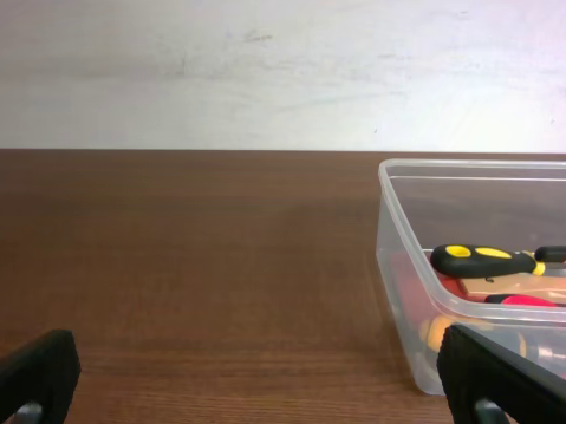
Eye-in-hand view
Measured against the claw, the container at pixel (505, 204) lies right.
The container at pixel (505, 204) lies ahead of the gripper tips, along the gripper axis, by 275 mm.
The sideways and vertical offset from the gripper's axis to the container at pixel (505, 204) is 244 mm to the right and 89 mm down.
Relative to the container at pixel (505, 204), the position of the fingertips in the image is lower.
